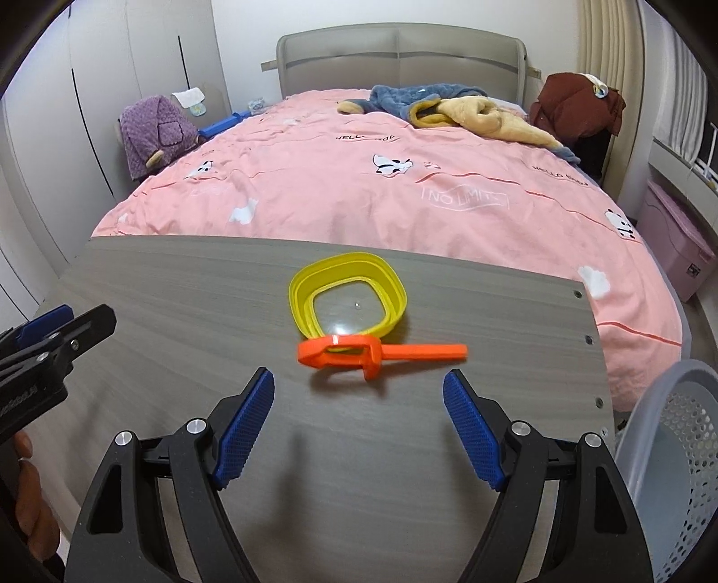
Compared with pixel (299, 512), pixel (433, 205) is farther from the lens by 27.7 centimetres.
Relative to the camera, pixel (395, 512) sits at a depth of 10.5 centimetres.
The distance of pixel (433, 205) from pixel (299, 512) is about 39.7 centimetres.
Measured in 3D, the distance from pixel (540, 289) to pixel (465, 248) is 15.8 centimetres.
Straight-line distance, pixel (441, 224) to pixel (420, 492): 32.6 centimetres.
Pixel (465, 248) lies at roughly 33.1 centimetres from the camera.
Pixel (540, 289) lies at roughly 18.5 centimetres from the camera.
